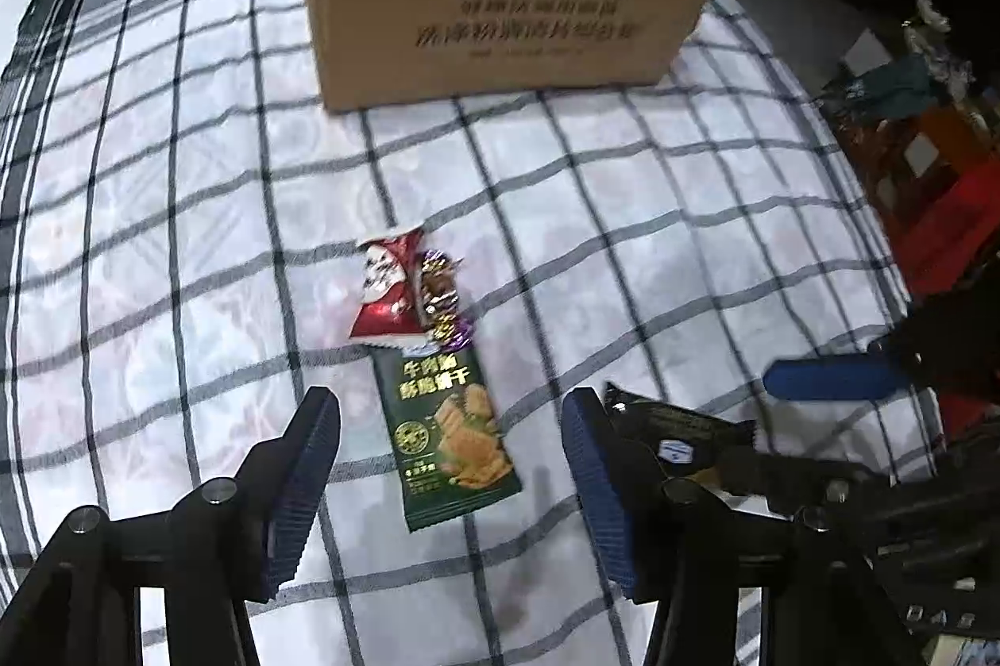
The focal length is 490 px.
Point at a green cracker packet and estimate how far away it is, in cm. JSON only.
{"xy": [453, 463], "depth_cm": 19.7}
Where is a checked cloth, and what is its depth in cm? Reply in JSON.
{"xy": [167, 205], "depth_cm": 24.1}
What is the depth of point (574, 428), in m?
0.109
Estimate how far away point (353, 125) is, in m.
0.273
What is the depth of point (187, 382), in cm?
20.6
